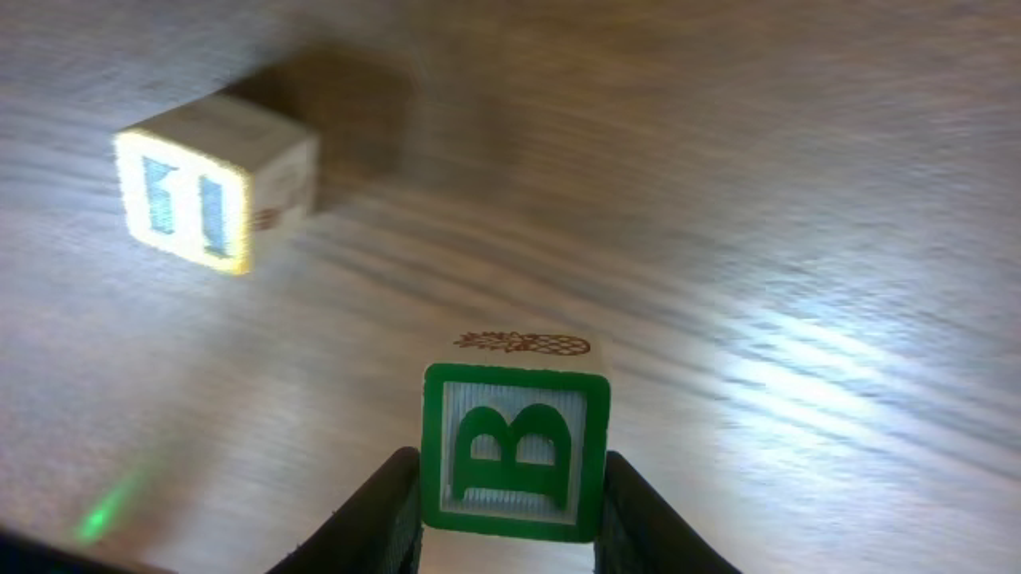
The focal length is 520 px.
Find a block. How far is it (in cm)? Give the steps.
Position in the image: (516, 405)
Edges: (422, 427), (605, 441)
Span in the image = √((605 − 422)² + (441 − 427)²) = 184 px
Physical span ≈ 2.8 cm
Distance from the camera = focal length × physical span / span in the image = 520 × 2.8 / 184 = 7.9 cm
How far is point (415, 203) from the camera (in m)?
0.14
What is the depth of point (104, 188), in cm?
16.2
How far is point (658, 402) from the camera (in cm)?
16.5
